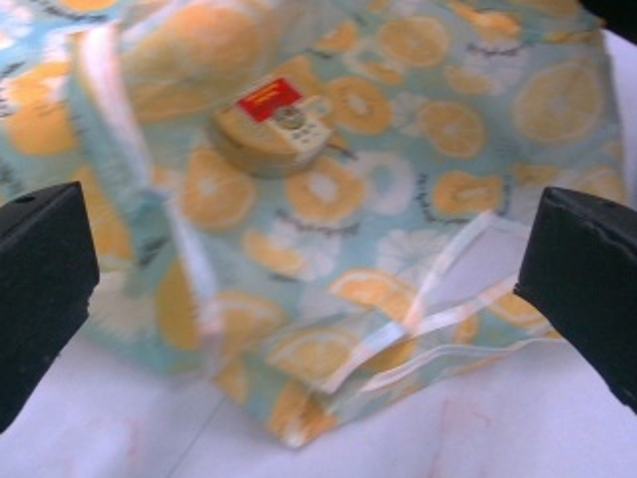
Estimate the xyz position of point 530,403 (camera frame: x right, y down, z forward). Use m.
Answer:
(0.106, 0.083, 0.227)

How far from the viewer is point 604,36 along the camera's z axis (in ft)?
0.853

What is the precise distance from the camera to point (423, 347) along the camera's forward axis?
0.721 ft

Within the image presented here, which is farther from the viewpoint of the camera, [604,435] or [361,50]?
[361,50]

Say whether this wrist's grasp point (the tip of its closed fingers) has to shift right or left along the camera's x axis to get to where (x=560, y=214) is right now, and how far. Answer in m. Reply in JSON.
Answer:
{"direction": "right", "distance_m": 0.047}

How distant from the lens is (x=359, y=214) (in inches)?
9.61

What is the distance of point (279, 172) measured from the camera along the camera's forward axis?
23.3 centimetres

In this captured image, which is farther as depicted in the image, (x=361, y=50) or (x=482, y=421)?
(x=361, y=50)

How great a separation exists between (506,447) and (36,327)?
0.216m

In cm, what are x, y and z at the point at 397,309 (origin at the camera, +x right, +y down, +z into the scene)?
(3.9, 3.5, 22.1)

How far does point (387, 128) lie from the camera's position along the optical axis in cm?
28.2

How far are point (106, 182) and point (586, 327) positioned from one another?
129mm

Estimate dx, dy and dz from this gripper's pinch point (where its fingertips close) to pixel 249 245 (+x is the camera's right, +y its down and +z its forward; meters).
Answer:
(-0.029, 0.008, 0.107)

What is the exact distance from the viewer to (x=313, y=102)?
0.244 m

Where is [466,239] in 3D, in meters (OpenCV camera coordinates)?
(0.085, 0.001, 0.258)

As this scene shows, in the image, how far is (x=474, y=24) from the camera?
0.316m

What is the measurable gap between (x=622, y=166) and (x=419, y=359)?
0.558 ft

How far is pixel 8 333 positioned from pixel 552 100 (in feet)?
1.030

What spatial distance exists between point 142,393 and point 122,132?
0.107 meters

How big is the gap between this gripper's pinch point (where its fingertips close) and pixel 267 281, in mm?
106

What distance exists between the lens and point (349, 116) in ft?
0.911

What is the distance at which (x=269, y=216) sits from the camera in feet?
0.743

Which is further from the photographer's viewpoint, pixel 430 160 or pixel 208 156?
pixel 430 160

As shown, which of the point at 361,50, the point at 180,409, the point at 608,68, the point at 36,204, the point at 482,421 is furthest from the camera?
the point at 361,50

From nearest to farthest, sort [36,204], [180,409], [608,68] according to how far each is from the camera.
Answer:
1. [36,204]
2. [180,409]
3. [608,68]

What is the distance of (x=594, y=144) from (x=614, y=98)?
2.7 cm

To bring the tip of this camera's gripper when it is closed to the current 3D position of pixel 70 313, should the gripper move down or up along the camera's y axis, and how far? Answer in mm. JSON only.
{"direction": "down", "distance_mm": 18}
